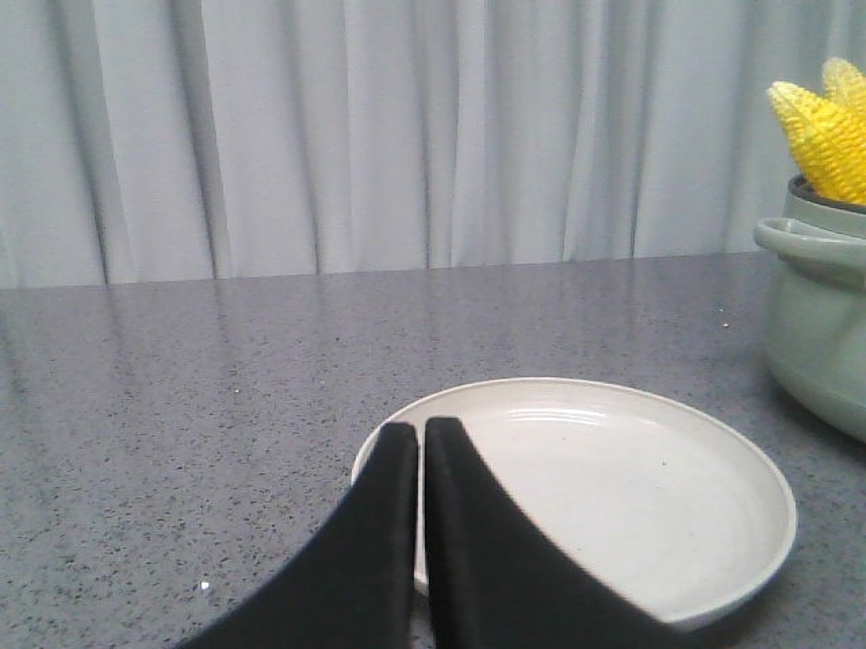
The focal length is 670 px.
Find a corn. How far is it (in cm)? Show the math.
Pixel: (826, 131)
Endpoints: (816, 95), (816, 191)
Size in the image = 191 - 95 = 96 px
True size ≈ 5.3 cm
Depth = focal length × true size / size in the image = 670 × 5.3 / 96 = 37.0 cm
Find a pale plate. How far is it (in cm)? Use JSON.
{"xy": [651, 492], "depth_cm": 32.9}
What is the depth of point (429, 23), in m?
0.723
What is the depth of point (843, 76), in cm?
44.0
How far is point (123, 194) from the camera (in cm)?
74.5
